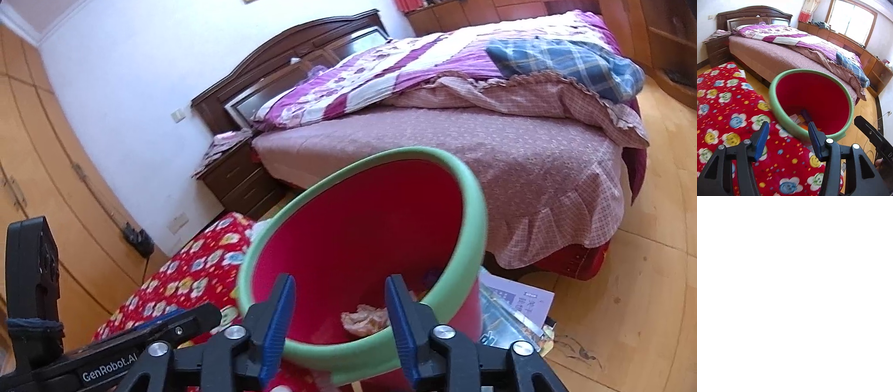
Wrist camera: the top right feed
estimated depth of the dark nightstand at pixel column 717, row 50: 92.5 cm
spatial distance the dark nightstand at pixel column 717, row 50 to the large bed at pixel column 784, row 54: 123.2 cm
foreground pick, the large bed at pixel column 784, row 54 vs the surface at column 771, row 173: the surface at column 771, row 173
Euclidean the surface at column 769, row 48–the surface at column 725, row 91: 72.2 cm
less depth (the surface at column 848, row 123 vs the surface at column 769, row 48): the surface at column 848, row 123
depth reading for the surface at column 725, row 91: 19.9 cm
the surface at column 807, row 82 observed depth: 34.1 cm
